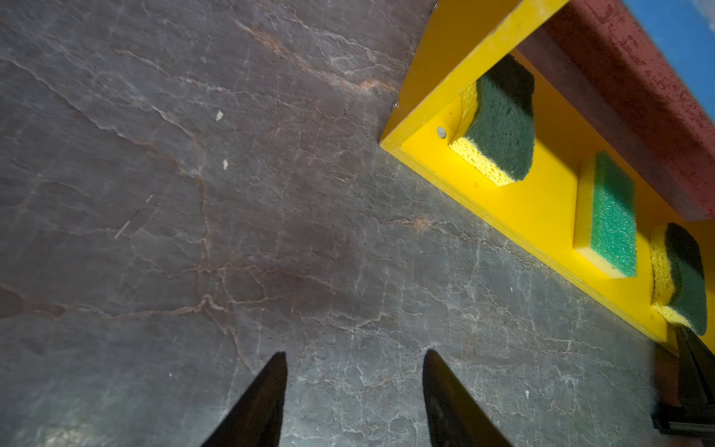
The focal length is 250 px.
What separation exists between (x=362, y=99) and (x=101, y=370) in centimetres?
21.3

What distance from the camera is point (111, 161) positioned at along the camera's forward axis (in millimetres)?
128

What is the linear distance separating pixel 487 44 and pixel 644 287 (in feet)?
1.238

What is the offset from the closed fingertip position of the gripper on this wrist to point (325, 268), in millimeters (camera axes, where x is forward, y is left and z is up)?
(69, 18, 23)

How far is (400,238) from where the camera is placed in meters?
0.190

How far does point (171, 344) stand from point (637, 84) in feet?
2.038

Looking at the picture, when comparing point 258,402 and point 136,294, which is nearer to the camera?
point 258,402

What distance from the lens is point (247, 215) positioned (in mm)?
150

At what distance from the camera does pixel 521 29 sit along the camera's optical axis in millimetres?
102

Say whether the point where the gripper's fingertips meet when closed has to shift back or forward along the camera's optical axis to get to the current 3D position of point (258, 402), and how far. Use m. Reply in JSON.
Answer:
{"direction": "back", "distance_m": 0.024}

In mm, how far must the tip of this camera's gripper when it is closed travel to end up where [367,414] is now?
88

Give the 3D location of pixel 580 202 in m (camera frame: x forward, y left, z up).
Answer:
(0.271, -0.243, 0.019)

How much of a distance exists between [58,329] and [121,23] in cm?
15.2

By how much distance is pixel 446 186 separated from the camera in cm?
20.9

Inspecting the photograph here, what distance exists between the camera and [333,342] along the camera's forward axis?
0.513ft

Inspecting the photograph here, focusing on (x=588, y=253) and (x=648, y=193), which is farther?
(x=648, y=193)

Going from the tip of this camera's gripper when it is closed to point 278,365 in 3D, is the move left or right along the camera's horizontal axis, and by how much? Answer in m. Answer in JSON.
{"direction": "left", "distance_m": 0.025}

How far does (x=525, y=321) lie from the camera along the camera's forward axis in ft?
0.748

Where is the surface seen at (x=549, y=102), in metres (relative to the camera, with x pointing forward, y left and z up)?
(0.291, -0.225, 0.128)

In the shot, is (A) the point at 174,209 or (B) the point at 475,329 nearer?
(A) the point at 174,209

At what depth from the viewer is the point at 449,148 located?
21.1 centimetres

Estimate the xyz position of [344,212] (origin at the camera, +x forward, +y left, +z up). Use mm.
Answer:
(176, 7, 6)

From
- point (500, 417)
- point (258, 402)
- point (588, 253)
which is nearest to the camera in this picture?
point (258, 402)

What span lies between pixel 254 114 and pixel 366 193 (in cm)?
8.9

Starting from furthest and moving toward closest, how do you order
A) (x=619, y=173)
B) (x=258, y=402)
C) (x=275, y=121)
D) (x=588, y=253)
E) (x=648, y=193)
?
1. (x=648, y=193)
2. (x=619, y=173)
3. (x=588, y=253)
4. (x=275, y=121)
5. (x=258, y=402)

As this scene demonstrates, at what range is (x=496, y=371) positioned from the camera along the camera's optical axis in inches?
8.02
